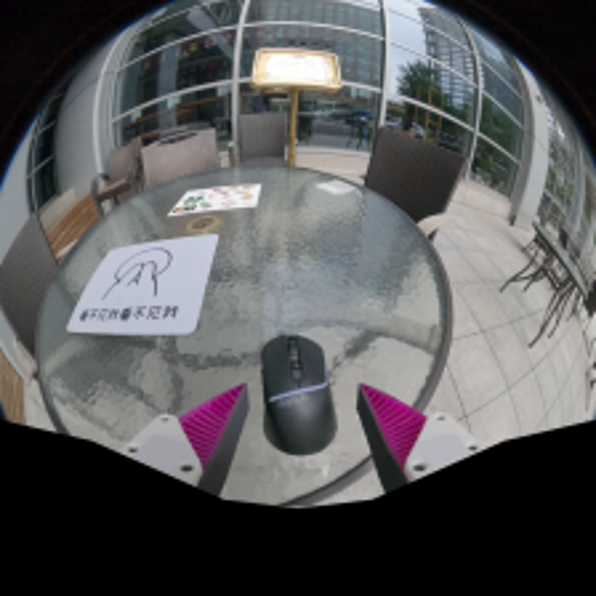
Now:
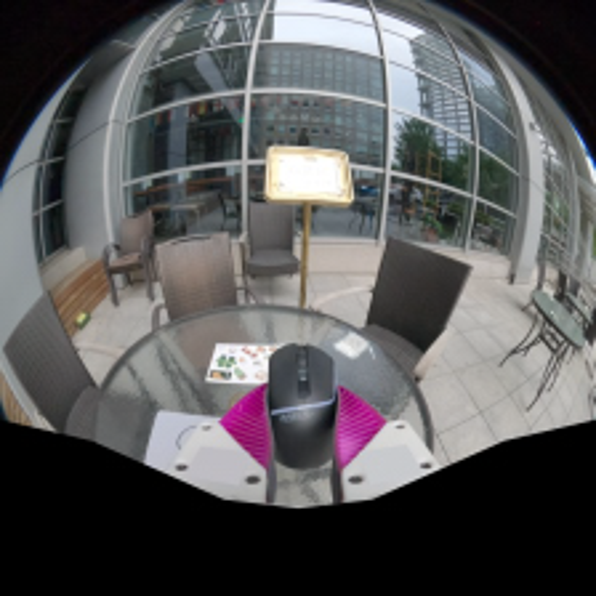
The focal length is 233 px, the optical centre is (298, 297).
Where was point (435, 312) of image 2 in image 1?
[431, 198]
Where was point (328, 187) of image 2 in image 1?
[316, 76]
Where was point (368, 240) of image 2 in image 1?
[364, 154]
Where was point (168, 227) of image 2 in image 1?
hidden
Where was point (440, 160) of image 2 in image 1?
[442, 96]
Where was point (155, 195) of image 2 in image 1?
[144, 125]
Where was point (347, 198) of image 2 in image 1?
[336, 85]
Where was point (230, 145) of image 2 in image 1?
[221, 68]
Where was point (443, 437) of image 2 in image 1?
hidden
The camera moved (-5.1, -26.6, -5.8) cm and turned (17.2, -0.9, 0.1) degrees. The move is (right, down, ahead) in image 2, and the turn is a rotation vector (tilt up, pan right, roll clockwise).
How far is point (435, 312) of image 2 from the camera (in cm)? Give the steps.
Same point in image 1: (431, 198)
Lens distortion: too large to triangulate
Depth ≈ 105.6 cm
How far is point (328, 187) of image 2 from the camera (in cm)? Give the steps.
Same point in image 1: (316, 76)
Lens distortion: too large to triangulate
Depth ≈ 104.3 cm
